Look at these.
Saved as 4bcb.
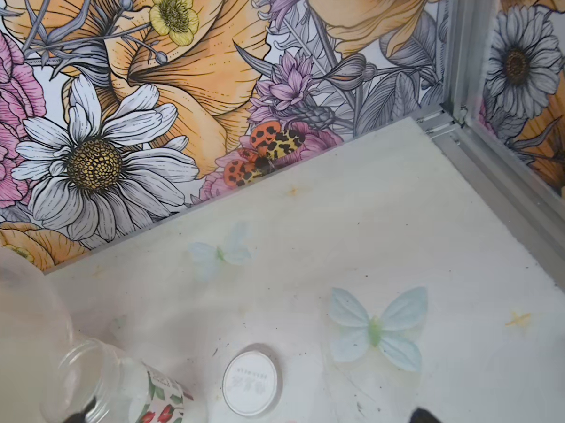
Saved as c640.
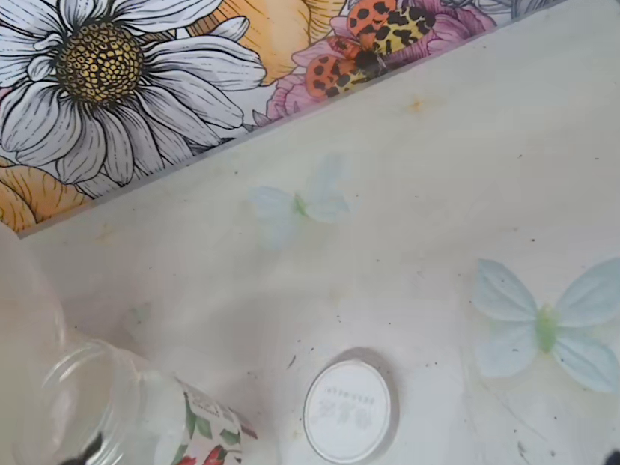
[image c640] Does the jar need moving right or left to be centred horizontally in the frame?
Right.

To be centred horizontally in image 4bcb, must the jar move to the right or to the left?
Right.

